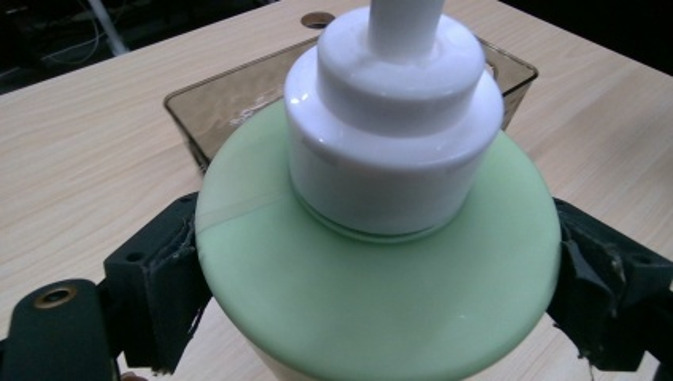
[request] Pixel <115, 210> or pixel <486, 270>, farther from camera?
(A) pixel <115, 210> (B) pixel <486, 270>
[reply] (A) pixel <115, 210>
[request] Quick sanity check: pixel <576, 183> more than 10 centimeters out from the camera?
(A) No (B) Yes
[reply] (B) Yes
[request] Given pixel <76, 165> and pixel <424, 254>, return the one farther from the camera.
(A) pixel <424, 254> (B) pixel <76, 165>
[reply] (B) pixel <76, 165>
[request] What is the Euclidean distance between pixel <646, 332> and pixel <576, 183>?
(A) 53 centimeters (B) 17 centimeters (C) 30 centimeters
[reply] (C) 30 centimeters
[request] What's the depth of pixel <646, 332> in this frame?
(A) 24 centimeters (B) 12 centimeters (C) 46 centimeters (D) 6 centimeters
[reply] (D) 6 centimeters
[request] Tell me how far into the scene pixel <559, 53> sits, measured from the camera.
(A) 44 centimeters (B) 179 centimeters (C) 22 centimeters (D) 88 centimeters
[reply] (A) 44 centimeters
